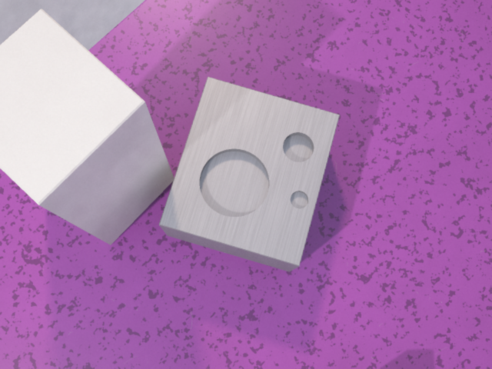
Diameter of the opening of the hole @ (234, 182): 4 cm
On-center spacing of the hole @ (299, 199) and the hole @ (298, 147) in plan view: 3 cm
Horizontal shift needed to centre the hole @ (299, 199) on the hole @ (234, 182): 4 cm
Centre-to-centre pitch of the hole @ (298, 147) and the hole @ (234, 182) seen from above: 5 cm
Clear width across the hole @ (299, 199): 1 cm
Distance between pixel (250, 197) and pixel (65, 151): 14 cm
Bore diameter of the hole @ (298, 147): 2 cm
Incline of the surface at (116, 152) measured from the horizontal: 90°
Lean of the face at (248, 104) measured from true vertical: 90°
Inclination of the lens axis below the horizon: 77°
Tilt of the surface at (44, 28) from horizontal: 0°
